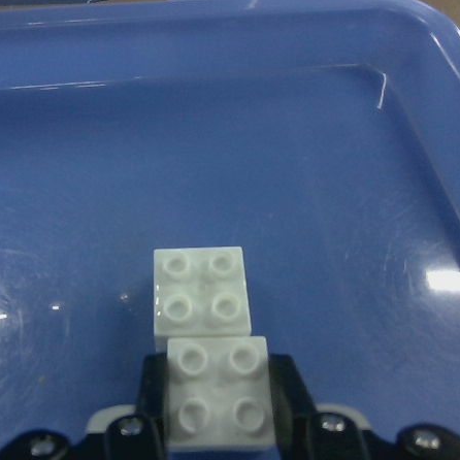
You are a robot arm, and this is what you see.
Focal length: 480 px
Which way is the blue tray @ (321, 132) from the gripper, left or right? Confirmed: right.
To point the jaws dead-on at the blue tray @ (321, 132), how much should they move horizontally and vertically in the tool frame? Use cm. It's 5.4cm to the right and 9.0cm up.
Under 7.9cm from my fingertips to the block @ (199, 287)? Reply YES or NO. YES
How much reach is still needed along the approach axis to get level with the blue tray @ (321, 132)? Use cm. Something like 7.8cm.
